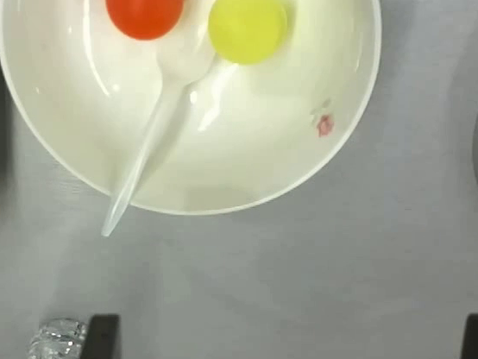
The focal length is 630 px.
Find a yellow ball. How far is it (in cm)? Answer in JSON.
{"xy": [249, 18], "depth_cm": 31.4}
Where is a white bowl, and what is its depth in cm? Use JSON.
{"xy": [264, 129], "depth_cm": 35.9}
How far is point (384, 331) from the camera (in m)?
0.483
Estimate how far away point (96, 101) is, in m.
0.363
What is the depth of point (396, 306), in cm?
46.7
